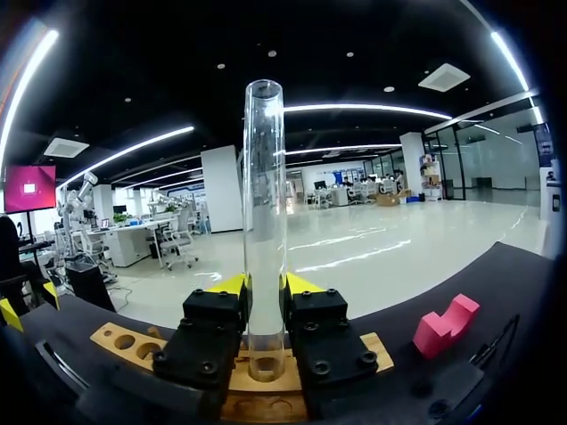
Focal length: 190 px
In this picture, how far from the camera is the spot at pixel (301,170)? Use feet. Number only. 17.4
i need the depth for the spot at pixel (162,129)
Use feet. Number only. 9.8
What's the depth to the spot at pixel (349,166)? Use feet. Number only. 17.8
depth of the spot at pixel (355,181) relative to the spot at pixel (269,183), how much more
Use feet. Number only. 17.7
Please identify which of the spot at pixel (306,352) and the spot at pixel (123,230) is nearest the camera. spot at pixel (306,352)
